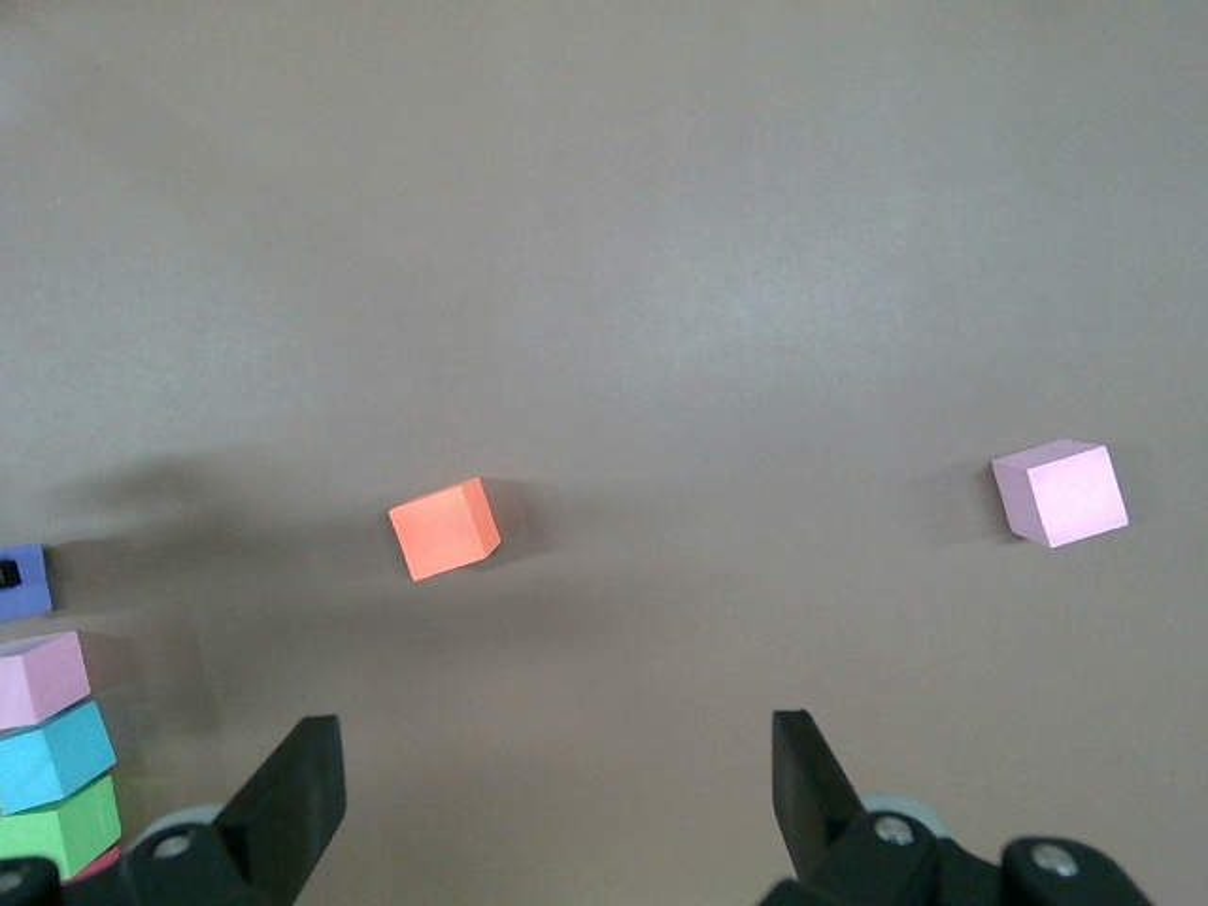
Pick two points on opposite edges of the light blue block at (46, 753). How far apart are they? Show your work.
True size ~ 6.6 cm
Edge pixels: (36, 726), (64, 797)
Size in pixels = sqrt((64 - 36)**2 + (797 - 726)**2) = 76 px
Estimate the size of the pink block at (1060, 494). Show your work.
True size ~ 7.4 cm
Edge pixels: (1046, 446), (1074, 540)
Size in pixels = sqrt((1074 - 1046)**2 + (540 - 446)**2) = 98 px
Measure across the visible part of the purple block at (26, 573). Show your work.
True size ~ 6.0 cm
Edge pixels: (26, 546), (26, 616)
Size in pixels = 616 - 546 = 70 px
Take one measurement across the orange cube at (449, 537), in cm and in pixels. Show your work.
True size ~ 6.0 cm
Edge pixels: (433, 492), (459, 565)
Size in pixels = sqrt((459 - 433)**2 + (565 - 492)**2) = 77 px
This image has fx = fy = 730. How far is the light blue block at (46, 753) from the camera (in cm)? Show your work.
Depth = focal length * true size / size in pixels = 730 * 6.6 / 76 = 63.4 cm
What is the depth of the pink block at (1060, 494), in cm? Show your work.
Depth = focal length * true size / size in pixels = 730 * 7.4 / 98 = 55.1 cm
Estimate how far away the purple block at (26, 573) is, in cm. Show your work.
Depth = focal length * true size / size in pixels = 730 * 6.0 / 70 = 62.6 cm
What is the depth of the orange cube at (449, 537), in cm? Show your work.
Depth = focal length * true size / size in pixels = 730 * 6.0 / 77 = 56.9 cm
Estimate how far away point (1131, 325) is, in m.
0.569
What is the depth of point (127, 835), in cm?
67.2
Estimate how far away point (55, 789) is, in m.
0.605
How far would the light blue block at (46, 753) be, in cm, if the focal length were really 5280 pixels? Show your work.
Depth = focal length * true size / size in pixels = 5280 * 6.6 / 76 = 458.5 cm
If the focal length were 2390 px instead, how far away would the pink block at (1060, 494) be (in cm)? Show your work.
Depth = focal length * true size / size in pixels = 2390 * 7.4 / 98 = 180.5 cm
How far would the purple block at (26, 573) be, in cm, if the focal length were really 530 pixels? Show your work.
Depth = focal length * true size / size in pixels = 530 * 6.0 / 70 = 45.4 cm
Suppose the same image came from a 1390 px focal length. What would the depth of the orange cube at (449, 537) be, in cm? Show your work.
Depth = focal length * true size / size in pixels = 1390 * 6.0 / 77 = 108.3 cm
